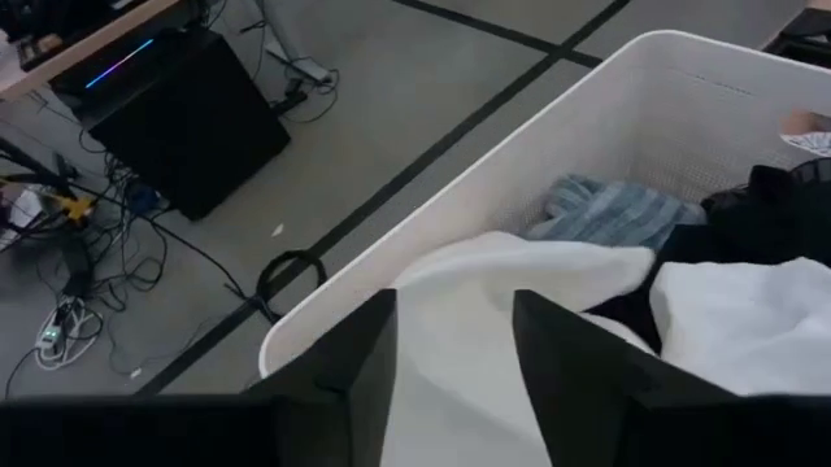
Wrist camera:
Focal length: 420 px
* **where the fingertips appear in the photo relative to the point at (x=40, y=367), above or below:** above
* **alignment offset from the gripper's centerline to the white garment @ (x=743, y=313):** right 14.5 cm, down 4.7 cm
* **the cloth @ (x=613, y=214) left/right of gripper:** right
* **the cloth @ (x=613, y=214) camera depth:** 28.0 cm
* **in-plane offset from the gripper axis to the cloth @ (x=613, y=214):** right 11.9 cm, down 2.6 cm
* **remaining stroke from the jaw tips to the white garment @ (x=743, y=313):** 7.9 cm
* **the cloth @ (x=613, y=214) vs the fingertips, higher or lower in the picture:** higher
